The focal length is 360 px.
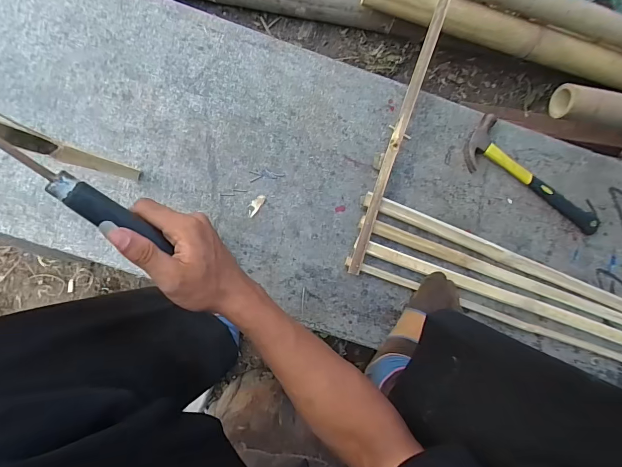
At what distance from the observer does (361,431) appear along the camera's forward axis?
34.1 centimetres

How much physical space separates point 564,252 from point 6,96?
96.7cm

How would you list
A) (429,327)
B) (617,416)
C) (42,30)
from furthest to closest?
(42,30) > (429,327) > (617,416)

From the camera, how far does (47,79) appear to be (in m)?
0.584

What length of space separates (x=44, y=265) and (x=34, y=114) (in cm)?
40.9

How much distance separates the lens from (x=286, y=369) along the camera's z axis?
346mm

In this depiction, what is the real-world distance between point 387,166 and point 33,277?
0.829 metres

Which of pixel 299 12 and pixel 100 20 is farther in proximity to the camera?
pixel 299 12

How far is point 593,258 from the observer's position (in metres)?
0.636

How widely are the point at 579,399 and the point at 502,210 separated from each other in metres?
0.388

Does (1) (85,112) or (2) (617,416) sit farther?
(1) (85,112)

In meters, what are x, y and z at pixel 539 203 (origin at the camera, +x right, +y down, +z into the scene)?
(0.401, -0.053, 0.634)

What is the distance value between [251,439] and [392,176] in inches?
18.91

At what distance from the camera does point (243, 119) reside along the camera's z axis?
60.8cm

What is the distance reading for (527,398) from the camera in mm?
353

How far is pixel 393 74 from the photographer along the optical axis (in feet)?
2.946

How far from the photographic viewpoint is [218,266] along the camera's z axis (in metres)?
0.314

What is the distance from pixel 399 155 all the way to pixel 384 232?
0.138 meters

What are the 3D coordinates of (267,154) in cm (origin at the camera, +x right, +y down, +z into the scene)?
(-7.3, -13.3, 60.9)

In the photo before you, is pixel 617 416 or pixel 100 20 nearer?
pixel 617 416

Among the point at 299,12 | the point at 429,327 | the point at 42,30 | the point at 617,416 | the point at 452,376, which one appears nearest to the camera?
the point at 617,416

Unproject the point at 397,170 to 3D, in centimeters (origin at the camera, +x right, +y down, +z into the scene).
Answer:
(15.0, -11.0, 62.8)

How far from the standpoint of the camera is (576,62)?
2.827 feet
